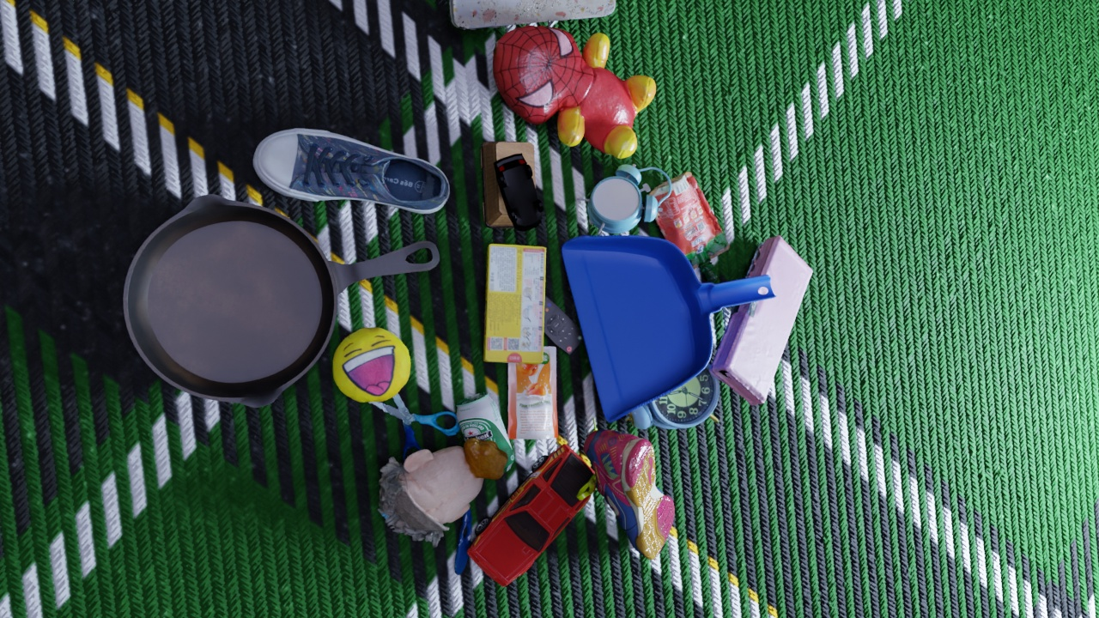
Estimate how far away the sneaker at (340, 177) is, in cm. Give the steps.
Edge pixels: (253, 158), (448, 181)
Physical size across the line of sight ≈ 23.5 cm
Size in pixels = sqrt((448 - 253)^2 + (181 - 158)^2) = 196 px
Focal length ≈ 790 px
Depth = focal length * physical size / size in pixels = 790 * 23.5 / 196 = 94.7 cm
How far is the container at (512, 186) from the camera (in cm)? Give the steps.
Edge pixels: (513, 141), (517, 230)
Physical size across the line of sight ≈ 11.3 cm
Size in pixels = sqrt((517 - 513)^2 + (230 - 141)^2) = 89 px
Depth = focal length * physical size / size in pixels = 790 * 11.3 / 89 = 100.3 cm
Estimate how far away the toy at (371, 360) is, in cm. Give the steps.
Edge pixels: (332, 364), (410, 364)
Physical size across the line of sight ≈ 9.6 cm
Size in pixels = 410 - 332 = 78 px
Depth = focal length * physical size / size in pixels = 790 * 9.6 / 78 = 97.2 cm
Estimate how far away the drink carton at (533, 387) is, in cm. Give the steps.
Edge pixels: (545, 346), (545, 439)
Physical size across the line of sight ≈ 12.2 cm
Size in pixels = 439 - 346 = 93 px
Depth = focal length * physical size / size in pixels = 790 * 12.2 / 93 = 103.6 cm
